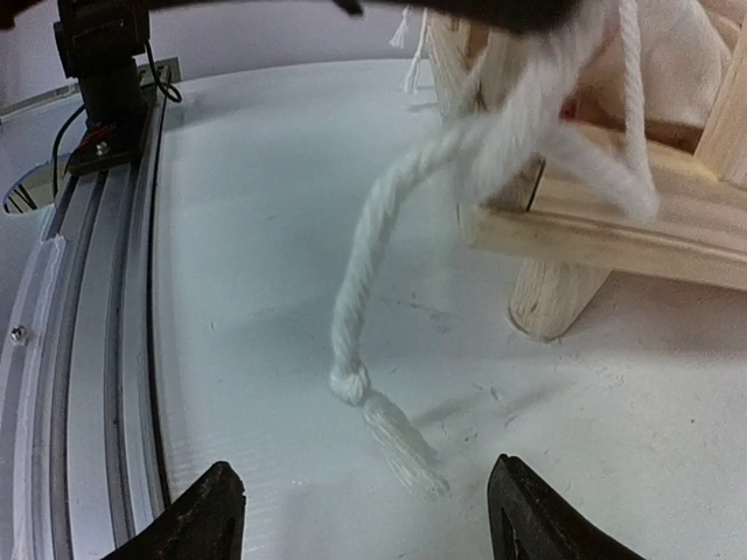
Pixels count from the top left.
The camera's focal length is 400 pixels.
To wedge a folded napkin into the gap between the tassel near (397, 448) and the metal rail near (82, 293), which side of the tassel near (397, 448) should it go against, from the camera's view: left or right?
left

If the metal rail near (82, 293) and the tassel near (397, 448) swapped places, which way would the tassel near (397, 448) have to move across the image, right or left?
left

